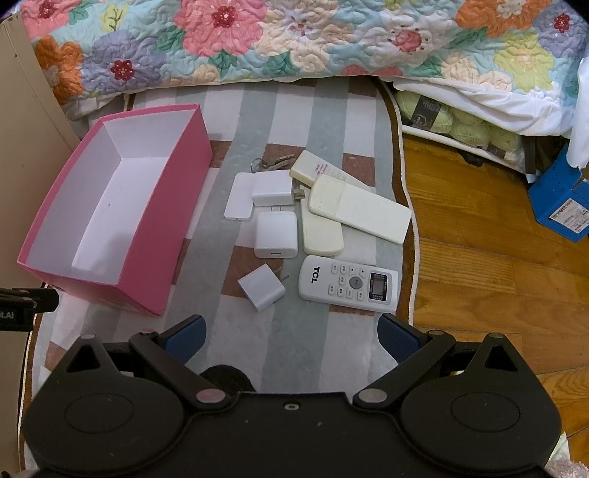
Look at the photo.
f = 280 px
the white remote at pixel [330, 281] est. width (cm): 5.5
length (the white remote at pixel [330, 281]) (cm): 12.3
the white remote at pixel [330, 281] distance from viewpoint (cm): 32.7
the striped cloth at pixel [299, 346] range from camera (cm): 30.7
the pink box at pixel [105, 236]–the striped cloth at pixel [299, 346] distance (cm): 34.0
